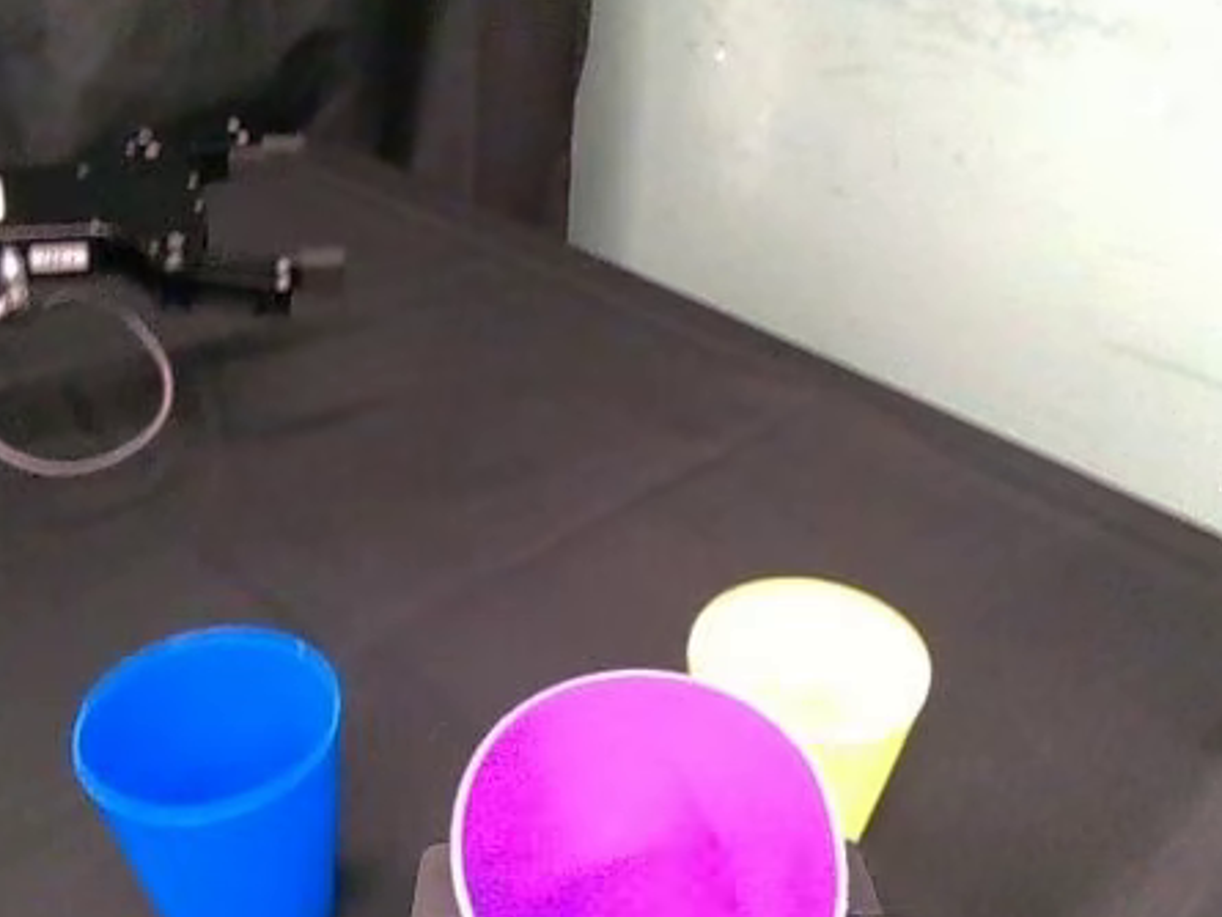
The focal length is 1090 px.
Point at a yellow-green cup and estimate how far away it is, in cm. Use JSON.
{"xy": [814, 685], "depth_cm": 29.7}
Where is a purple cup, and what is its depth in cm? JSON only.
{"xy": [643, 885], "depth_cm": 19.4}
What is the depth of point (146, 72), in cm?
81.3
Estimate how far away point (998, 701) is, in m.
0.396
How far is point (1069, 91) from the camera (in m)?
0.711
